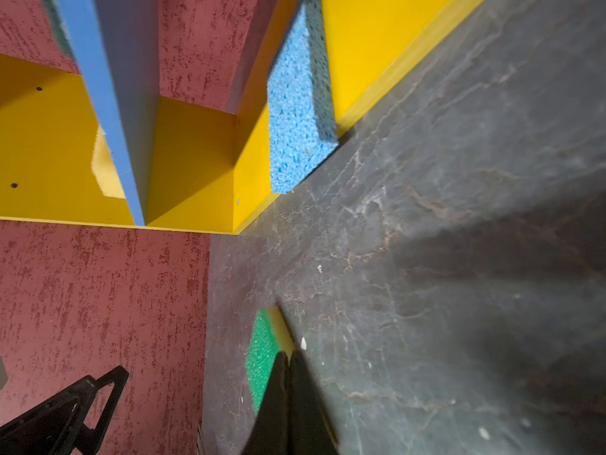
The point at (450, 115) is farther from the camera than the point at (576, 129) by three centimetres.
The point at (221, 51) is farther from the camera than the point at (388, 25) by thirty-nine centimetres.
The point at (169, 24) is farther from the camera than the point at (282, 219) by twenty centimetres.
